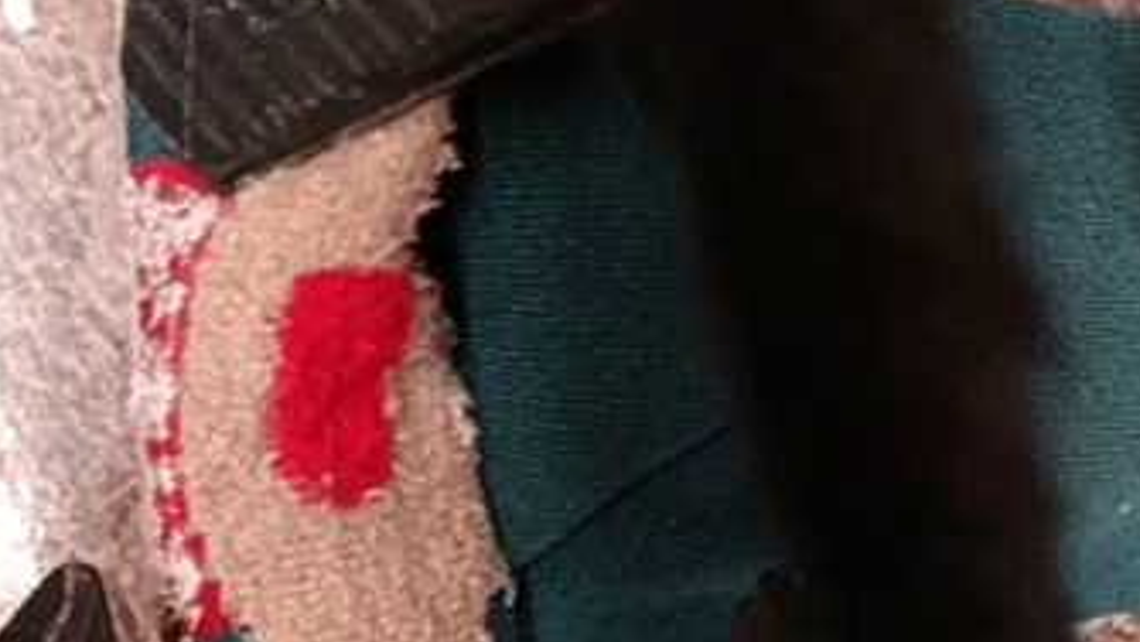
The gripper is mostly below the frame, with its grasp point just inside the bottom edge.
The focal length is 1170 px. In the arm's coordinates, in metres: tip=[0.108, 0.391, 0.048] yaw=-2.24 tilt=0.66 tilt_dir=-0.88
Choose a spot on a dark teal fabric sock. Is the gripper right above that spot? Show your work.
Dark teal fabric sock: at (612, 466)
Where the gripper would land: (416, 583)
Gap right in the picture ≈ 0.020 m
Gap up in the picture ≈ 0.007 m
Picture right, in the arm's axes = (cos(yaw), sin(yaw)) = (cos(-2.24), sin(-2.24)) = (-0.620, -0.784)
Picture up, in the arm's axes = (-sin(yaw), cos(yaw)) = (0.784, -0.620)
Move = gap right × picture right + gap up × picture up = 0.020 × (-0.620, -0.784) + 0.007 × (0.784, -0.620) = (-0.007, -0.020) m
New position = tip + move = (0.108, 0.391) + (-0.007, -0.020) = (0.101, 0.371) m
Length of the move = √((-0.007)² + (-0.020)²) = 0.021 m
Lined up (within 0.02 m)? 0.021 ≥ 0.02, so no
